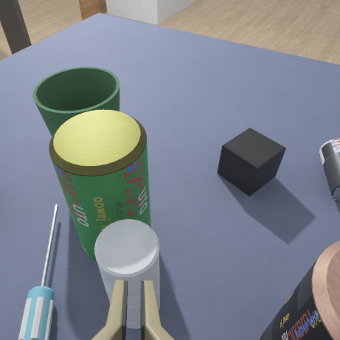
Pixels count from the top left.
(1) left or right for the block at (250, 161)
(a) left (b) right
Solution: (b)
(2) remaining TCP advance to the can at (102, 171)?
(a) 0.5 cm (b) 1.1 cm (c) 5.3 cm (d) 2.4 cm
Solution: (c)
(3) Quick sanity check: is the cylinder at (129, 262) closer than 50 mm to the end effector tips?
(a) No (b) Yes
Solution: (b)
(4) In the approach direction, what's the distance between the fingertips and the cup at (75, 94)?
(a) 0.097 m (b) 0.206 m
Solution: (b)
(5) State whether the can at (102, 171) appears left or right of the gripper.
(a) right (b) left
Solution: (b)
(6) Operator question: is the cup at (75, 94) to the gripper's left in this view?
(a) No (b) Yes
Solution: (b)
